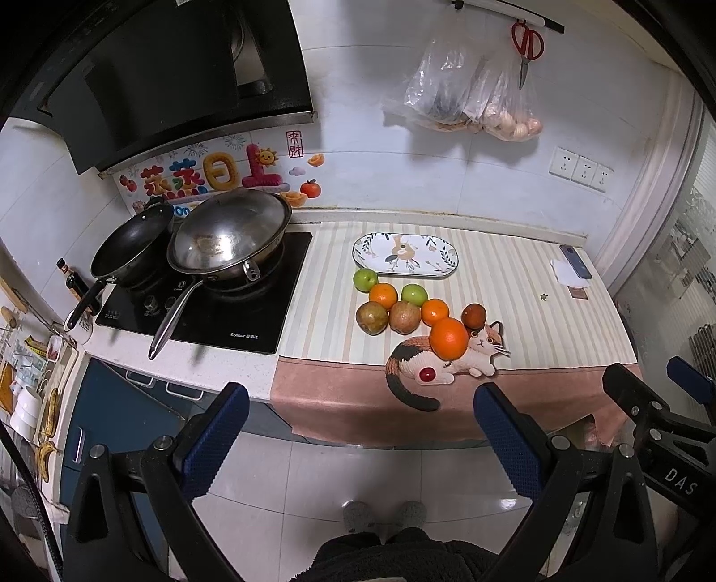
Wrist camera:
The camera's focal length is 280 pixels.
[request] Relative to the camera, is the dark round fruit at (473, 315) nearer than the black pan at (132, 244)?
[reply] yes
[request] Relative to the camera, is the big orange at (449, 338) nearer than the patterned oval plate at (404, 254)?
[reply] yes
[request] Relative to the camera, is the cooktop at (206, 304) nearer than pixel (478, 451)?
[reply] yes
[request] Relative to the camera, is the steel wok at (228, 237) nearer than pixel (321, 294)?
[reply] yes
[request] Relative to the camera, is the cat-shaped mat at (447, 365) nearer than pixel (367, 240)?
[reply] yes
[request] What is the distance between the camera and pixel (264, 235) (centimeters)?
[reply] 55.2cm
